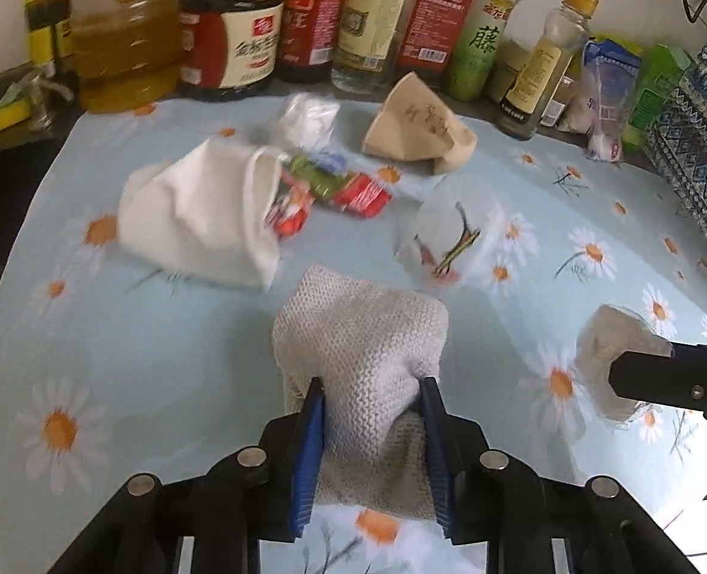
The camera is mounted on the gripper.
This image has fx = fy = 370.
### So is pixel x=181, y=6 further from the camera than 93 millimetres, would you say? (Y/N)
Y

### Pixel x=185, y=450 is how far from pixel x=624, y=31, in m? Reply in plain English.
The Euclidean distance from pixel x=624, y=31 to pixel x=185, y=450 measures 0.671 metres.

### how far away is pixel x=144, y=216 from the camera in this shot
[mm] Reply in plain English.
Measured from the camera, pixel x=144, y=216 is 167 millimetres away.

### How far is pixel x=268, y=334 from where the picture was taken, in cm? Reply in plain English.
Pixel x=268, y=334 is at a depth of 19.8 centimetres.

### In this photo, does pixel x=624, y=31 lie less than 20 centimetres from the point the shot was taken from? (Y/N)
N

